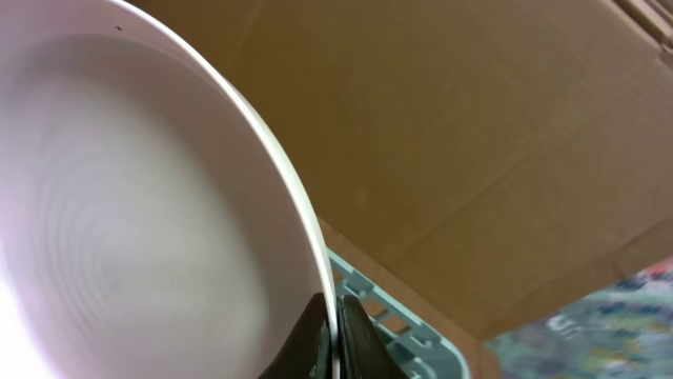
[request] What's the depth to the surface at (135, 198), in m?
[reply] 0.119 metres or so.
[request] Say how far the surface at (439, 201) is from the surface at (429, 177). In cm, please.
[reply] About 3.7 centimetres.
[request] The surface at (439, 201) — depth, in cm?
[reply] Close to 45.3 centimetres.
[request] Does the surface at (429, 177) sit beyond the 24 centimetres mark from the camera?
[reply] Yes
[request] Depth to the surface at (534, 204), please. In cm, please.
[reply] Somewhere near 41.3 centimetres.
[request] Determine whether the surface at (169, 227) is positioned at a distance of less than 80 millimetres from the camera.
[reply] No
